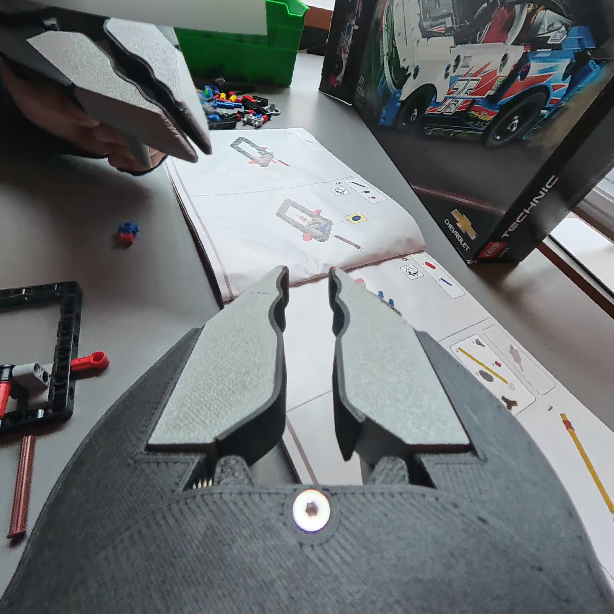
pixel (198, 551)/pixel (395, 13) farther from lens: pixel (395, 13)
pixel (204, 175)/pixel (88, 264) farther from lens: pixel (204, 175)
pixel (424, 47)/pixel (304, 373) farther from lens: pixel (424, 47)
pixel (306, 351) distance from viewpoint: 19.7 centimetres
